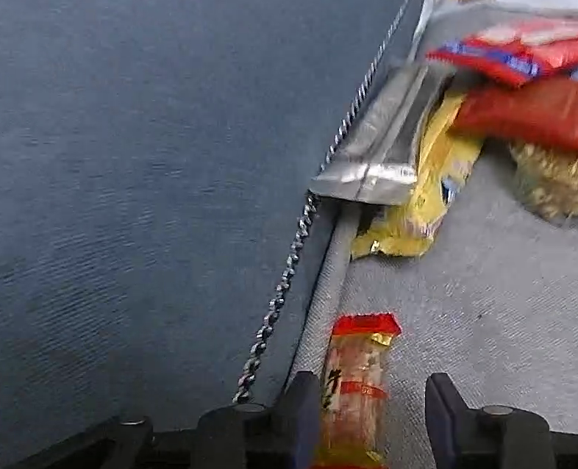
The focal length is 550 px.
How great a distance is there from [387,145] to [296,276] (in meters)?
0.07

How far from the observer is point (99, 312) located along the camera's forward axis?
10.9cm

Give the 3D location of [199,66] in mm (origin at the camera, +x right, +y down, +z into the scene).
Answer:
(-25, -44, 141)

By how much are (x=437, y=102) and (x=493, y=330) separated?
0.13 metres

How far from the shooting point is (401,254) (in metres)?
0.22

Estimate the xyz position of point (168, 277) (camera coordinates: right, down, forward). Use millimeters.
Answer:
(-29, 10, 130)

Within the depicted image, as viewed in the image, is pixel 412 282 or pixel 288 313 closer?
pixel 288 313

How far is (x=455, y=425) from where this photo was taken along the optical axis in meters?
0.10

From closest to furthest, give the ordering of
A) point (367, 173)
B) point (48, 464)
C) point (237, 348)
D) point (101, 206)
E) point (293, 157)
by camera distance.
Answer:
point (48, 464) → point (101, 206) → point (237, 348) → point (293, 157) → point (367, 173)

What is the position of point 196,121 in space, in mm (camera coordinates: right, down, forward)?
(-24, -29, 138)

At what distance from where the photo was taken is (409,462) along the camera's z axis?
0.17 m

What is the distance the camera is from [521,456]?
0.251 feet

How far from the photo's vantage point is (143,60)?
0.13 m

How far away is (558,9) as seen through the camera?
1.075ft

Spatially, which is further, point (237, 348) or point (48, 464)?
point (237, 348)

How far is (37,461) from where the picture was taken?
0.264ft

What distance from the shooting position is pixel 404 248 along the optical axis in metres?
0.22

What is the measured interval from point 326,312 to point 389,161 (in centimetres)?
6.7

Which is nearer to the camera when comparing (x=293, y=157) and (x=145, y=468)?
(x=145, y=468)

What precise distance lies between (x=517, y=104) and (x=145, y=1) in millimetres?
169

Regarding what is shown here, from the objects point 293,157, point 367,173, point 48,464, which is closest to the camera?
point 48,464

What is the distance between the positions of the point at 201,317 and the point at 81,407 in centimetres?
4.7

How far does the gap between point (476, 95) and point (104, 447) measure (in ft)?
0.75
